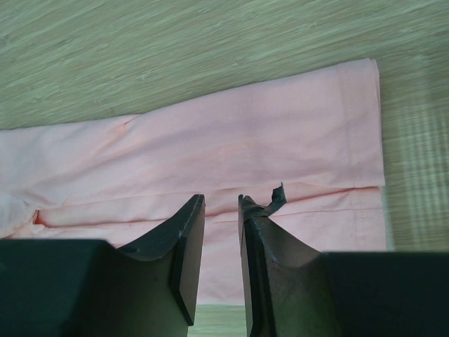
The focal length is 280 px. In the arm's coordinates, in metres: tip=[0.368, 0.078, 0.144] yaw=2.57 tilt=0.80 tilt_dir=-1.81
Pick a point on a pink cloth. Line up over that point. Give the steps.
Pink cloth: pixel (106, 179)
Where the gripper would land: (264, 171)
Error right in the image ≈ -0.187 m
Error up in the image ≈ -0.018 m
Image right, in the arm's axes = (cos(yaw), sin(yaw)) = (cos(2.57), sin(2.57)) = (-0.841, 0.541)
Image up, in the arm's axes = (-sin(yaw), cos(yaw)) = (-0.541, -0.841)
Move = error right × image right + error up × image up = -0.187 × (-0.841, 0.541) + (-0.018) × (-0.541, -0.841) = (0.167, -0.086) m
Target = tip + move = (0.368, 0.078) + (0.167, -0.086) = (0.535, -0.008) m
Length of the move = √(0.167² + (-0.086)²) = 0.188 m
Lined up before moving (within 0.02 m)? 0.188 ≥ 0.02, so no
